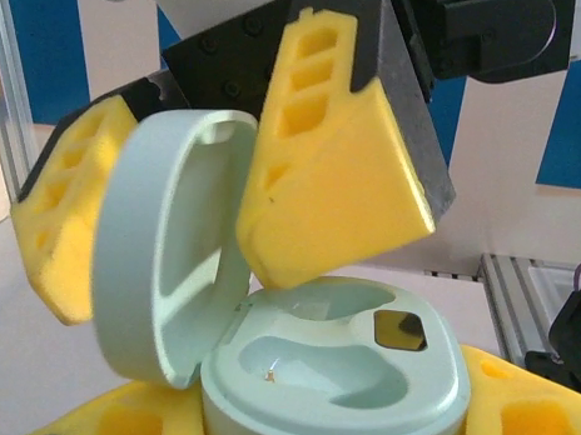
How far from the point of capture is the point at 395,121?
0.087 metres

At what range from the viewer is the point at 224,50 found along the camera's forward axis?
14.9cm

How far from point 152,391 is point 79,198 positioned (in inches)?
2.48

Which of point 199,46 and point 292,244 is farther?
point 199,46

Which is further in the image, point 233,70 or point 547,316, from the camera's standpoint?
point 547,316

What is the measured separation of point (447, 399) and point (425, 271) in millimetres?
678

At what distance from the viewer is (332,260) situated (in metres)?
0.089

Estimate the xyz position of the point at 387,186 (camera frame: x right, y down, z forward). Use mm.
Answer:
(18, -6, 88)

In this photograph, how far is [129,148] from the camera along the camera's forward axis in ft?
0.204

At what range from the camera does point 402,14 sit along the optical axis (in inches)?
5.57

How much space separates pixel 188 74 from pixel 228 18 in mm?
22

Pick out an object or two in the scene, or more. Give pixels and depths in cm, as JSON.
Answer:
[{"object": "charging case", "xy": [336, 390], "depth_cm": 6.9}]

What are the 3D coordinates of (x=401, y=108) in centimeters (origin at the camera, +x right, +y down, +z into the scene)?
(2.2, -2.1, 9.4)

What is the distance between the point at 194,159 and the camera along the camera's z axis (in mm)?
77

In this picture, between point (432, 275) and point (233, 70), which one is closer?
point (233, 70)

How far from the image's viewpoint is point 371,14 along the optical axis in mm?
102

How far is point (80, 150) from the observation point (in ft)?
0.452

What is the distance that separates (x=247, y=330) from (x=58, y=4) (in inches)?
29.17
